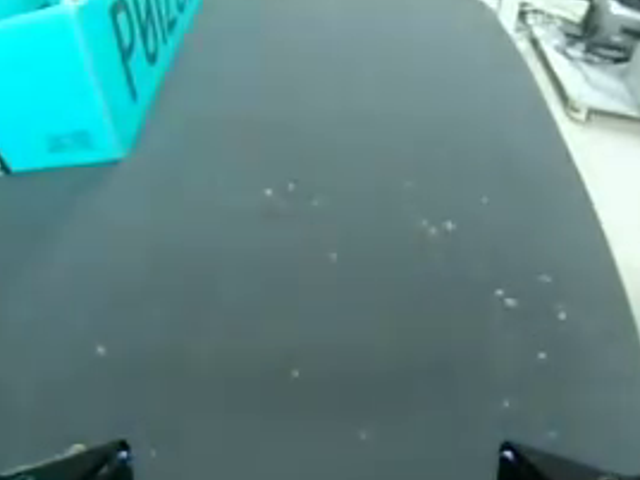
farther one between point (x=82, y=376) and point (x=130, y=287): Point (x=130, y=287).
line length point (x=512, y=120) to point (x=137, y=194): 35.3 cm.
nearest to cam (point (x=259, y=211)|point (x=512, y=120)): Point (x=259, y=211).
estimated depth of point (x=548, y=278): 33.7 cm.
